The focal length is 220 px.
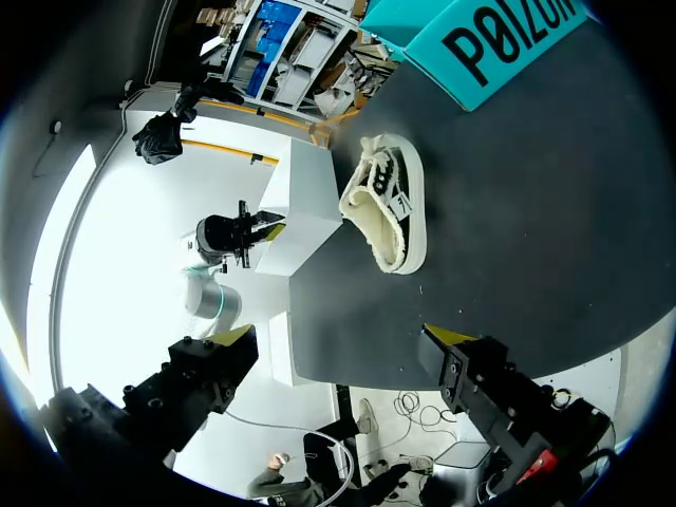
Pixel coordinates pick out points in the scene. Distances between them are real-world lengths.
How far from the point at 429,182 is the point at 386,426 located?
63.76 inches

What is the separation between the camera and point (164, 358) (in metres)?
1.05

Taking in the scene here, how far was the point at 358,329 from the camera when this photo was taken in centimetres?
43.9

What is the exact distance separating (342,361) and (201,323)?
1.146ft

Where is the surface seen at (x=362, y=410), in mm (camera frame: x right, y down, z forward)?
(172, 1245, 1424)

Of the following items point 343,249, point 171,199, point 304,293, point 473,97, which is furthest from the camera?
point 171,199

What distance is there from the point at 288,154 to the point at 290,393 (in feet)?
5.41

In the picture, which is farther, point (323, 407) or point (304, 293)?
point (323, 407)

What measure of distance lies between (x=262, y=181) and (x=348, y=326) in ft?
5.70

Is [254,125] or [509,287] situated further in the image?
[254,125]

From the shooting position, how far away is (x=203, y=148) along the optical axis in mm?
1603

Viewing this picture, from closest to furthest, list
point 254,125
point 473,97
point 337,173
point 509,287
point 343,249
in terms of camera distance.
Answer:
1. point 509,287
2. point 473,97
3. point 343,249
4. point 337,173
5. point 254,125

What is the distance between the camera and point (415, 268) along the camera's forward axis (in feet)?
1.06

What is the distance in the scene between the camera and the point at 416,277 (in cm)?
33.4

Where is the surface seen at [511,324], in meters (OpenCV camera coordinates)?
(0.198, 0.085, 0.192)

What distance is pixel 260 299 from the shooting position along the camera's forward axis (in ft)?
5.20

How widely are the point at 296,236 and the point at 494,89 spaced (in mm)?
547

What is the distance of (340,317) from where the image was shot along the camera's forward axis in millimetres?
502

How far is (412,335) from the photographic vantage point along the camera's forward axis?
0.32 metres

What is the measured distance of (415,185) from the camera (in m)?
0.32

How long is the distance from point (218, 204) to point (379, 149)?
64.84 inches

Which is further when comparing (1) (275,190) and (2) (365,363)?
(1) (275,190)

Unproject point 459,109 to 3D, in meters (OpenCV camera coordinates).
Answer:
(0.198, -0.236, 0.276)
